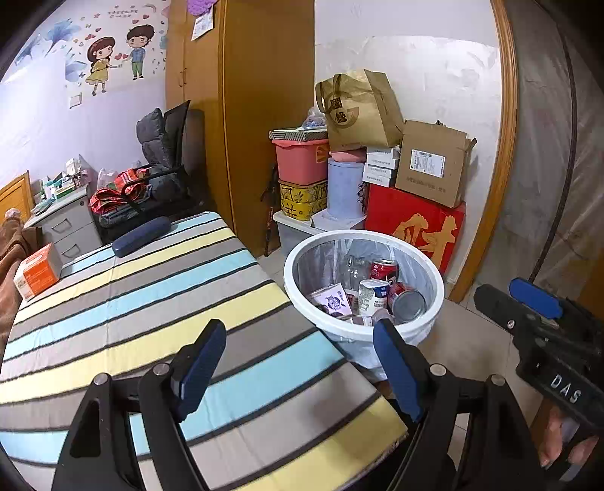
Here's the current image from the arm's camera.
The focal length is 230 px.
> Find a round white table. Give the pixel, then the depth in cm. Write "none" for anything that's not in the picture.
none
